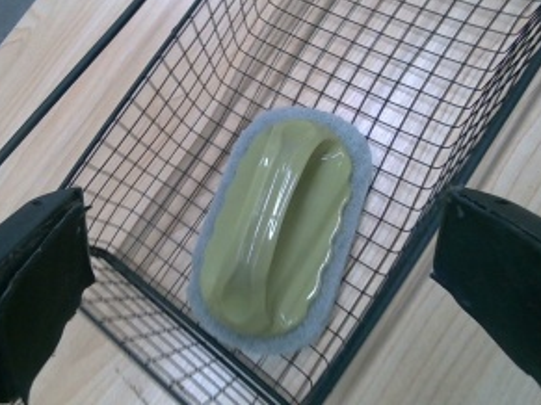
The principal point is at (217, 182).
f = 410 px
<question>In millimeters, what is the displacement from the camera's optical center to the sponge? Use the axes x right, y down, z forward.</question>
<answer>(24, 34, 187)</answer>
